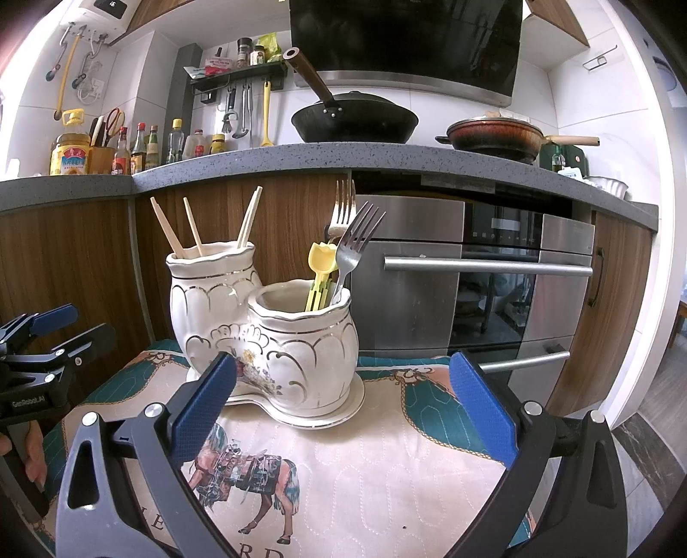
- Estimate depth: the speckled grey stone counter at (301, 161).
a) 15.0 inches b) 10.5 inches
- a) 15.0 inches
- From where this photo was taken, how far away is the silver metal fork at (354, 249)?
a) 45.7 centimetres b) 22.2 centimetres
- b) 22.2 centimetres
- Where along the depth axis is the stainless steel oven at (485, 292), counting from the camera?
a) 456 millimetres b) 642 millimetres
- a) 456 millimetres
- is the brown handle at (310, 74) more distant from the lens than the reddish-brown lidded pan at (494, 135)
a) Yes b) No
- b) No
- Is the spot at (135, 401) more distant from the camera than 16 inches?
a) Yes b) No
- b) No
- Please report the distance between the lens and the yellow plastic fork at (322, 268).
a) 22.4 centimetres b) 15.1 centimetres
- a) 22.4 centimetres
